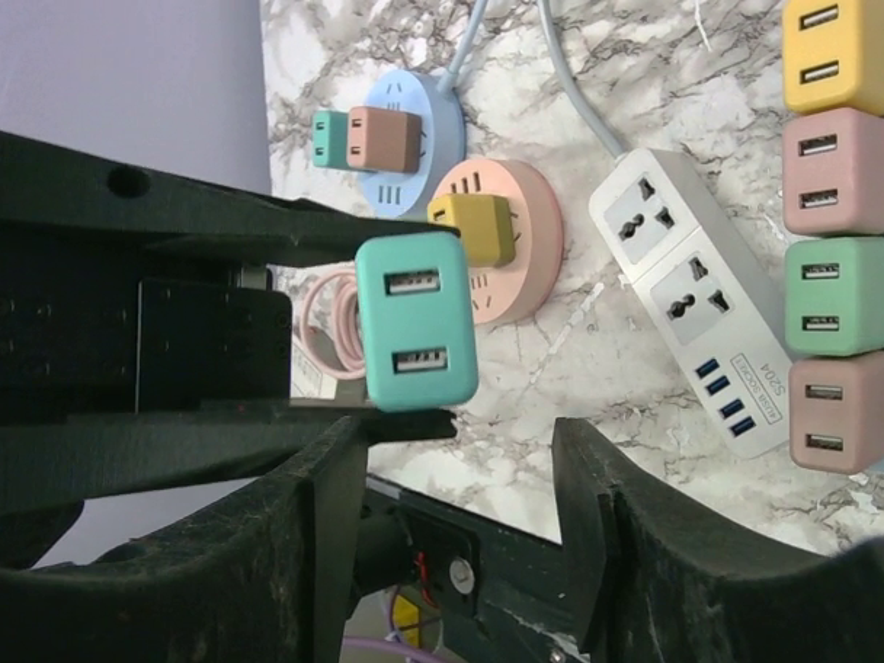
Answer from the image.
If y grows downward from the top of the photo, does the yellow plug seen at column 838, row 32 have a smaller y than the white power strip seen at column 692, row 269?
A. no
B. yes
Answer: B
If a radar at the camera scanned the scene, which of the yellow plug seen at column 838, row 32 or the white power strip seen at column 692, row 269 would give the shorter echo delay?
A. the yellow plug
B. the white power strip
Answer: A
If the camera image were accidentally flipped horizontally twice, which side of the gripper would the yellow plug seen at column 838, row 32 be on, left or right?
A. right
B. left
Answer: A
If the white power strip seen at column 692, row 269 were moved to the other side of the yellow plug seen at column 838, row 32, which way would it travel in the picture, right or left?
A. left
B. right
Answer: B
